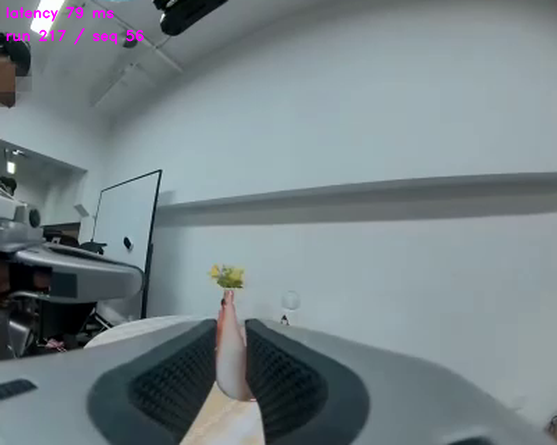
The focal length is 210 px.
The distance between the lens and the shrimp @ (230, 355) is 10 cm.
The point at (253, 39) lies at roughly 146 cm from the camera.
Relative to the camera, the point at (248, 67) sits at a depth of 141 cm.
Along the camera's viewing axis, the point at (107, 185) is 209 cm out.
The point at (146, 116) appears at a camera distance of 196 cm.
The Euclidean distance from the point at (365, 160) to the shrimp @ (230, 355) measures 105 cm.
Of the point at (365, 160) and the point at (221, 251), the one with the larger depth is the point at (221, 251).
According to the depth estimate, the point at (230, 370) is 10 cm from the camera.
